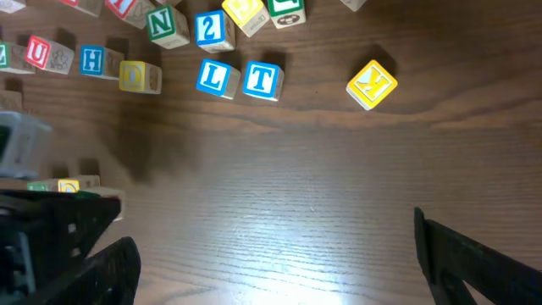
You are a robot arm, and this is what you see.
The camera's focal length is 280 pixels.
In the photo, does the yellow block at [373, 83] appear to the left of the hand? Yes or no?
no

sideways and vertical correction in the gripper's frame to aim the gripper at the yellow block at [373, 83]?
8.7 cm to the right and 2.8 cm up

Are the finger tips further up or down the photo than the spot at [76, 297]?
up

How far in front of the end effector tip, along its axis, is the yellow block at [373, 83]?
16.0 cm

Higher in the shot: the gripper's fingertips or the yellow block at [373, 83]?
the yellow block at [373, 83]

